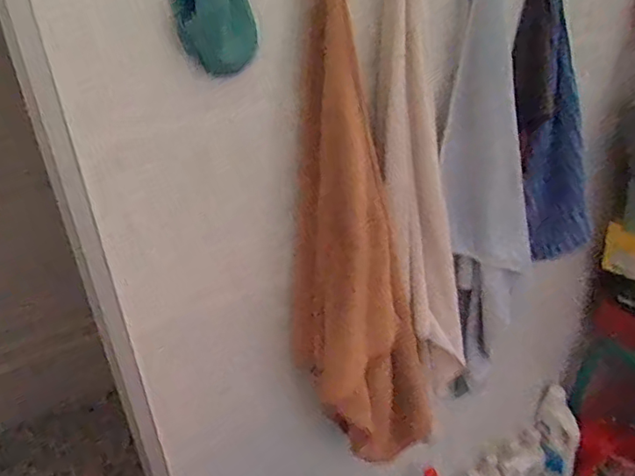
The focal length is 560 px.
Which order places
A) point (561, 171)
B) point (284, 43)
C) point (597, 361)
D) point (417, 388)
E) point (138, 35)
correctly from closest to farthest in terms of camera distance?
point (138, 35) < point (284, 43) < point (417, 388) < point (561, 171) < point (597, 361)

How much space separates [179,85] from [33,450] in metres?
1.334

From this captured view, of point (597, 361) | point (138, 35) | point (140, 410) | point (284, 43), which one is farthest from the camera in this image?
point (597, 361)

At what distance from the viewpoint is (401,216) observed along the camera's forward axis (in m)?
0.993

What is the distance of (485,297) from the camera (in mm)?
1161

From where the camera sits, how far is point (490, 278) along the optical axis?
1.142m

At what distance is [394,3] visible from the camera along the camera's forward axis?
884mm

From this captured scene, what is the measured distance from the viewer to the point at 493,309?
3.911 ft

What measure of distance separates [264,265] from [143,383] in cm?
30.4

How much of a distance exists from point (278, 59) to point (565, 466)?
5.021 ft

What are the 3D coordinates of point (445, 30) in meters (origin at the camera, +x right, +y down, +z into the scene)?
(0.214, -0.348, 0.961)

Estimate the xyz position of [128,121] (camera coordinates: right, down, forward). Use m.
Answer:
(-0.273, -0.168, 0.824)

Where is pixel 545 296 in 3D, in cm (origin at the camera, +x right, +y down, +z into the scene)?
(64.3, 16.7, 159.0)

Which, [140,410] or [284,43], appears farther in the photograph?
[140,410]

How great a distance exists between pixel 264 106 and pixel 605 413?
4.661 feet

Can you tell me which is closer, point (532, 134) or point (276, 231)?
point (276, 231)

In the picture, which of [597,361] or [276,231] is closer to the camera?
[276,231]

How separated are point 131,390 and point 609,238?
46.09 inches

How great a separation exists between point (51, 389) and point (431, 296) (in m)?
1.259

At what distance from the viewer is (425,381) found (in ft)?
3.740

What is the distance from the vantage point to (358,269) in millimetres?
943

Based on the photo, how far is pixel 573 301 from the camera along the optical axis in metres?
1.572

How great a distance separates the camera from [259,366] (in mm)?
1212
